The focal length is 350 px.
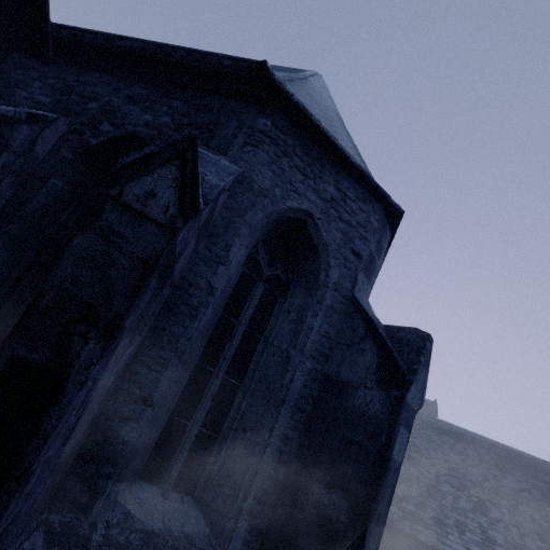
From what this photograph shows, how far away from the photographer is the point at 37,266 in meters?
3.93

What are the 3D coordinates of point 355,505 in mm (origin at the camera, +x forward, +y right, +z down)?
(3315, 782, 2274)

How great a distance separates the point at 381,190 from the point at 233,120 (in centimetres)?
235

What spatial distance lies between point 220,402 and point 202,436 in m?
0.43

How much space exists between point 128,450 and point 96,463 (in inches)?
11.0

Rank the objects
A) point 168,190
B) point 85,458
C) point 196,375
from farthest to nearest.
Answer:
point 196,375 → point 85,458 → point 168,190

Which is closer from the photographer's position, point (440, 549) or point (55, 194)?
point (55, 194)

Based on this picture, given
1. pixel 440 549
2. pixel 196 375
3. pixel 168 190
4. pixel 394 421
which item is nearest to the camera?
pixel 168 190

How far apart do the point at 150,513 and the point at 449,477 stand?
18378 millimetres

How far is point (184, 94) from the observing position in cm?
478

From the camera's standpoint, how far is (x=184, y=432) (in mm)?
3692

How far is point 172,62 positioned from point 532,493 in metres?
23.1

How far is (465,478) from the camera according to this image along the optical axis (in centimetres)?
1704

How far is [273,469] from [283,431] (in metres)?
0.41

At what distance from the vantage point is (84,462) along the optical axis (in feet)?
9.02

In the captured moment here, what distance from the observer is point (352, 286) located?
4.78m

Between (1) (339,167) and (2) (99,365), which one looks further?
(1) (339,167)

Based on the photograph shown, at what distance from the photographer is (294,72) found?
722cm

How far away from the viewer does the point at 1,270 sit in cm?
375

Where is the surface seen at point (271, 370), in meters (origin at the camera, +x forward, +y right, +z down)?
(4.17, -0.06, 1.18)

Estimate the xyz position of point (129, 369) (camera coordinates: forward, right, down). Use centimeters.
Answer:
(308, -137, 89)

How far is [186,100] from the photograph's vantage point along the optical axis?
4717 mm

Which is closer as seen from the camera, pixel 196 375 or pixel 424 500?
pixel 196 375
